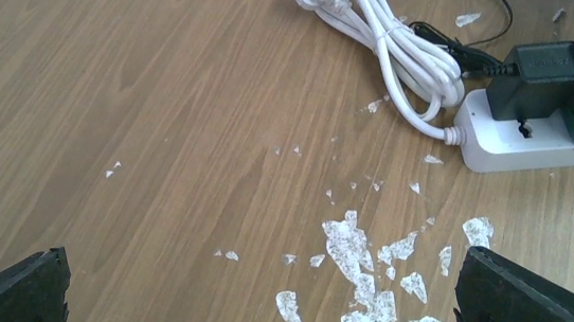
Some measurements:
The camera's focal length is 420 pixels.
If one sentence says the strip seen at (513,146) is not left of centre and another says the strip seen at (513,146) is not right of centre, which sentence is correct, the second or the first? The first.
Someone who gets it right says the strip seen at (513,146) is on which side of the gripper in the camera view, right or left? Right.
